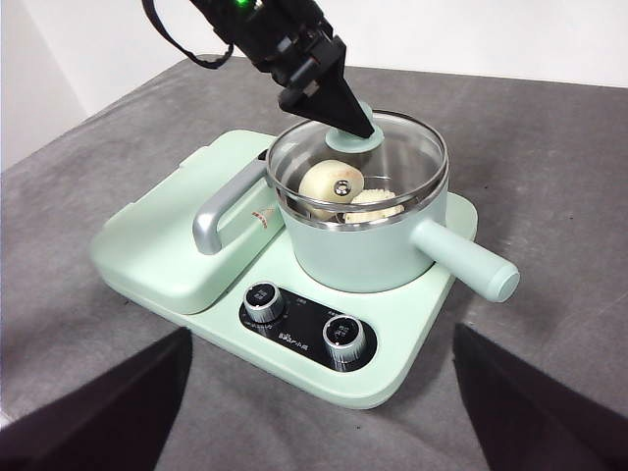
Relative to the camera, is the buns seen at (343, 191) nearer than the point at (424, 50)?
Yes
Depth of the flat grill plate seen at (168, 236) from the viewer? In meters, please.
Its depth is about 0.45 meters.
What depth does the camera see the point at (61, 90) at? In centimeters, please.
Roughly 147 centimeters from the viewpoint.
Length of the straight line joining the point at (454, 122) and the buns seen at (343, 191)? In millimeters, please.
Around 345 millimeters, point to point.
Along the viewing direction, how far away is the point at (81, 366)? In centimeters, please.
It's about 46 centimeters away.
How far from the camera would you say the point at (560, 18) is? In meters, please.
0.65 meters from the camera.
